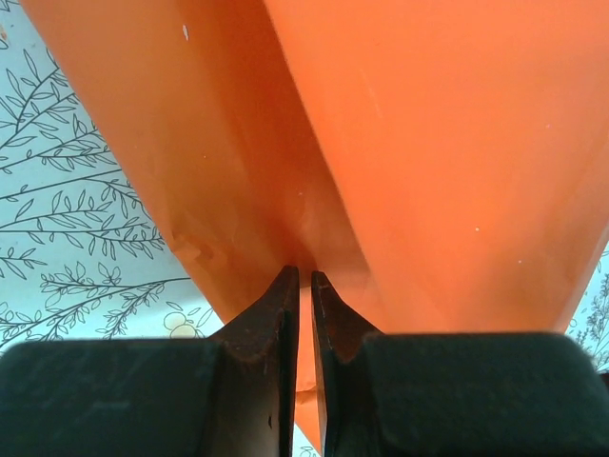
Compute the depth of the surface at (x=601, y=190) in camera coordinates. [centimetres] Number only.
18.4

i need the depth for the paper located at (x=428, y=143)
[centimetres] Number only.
16.0

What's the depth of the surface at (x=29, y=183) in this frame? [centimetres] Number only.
12.5

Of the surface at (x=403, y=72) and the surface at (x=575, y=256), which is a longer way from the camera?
surface at (x=575, y=256)

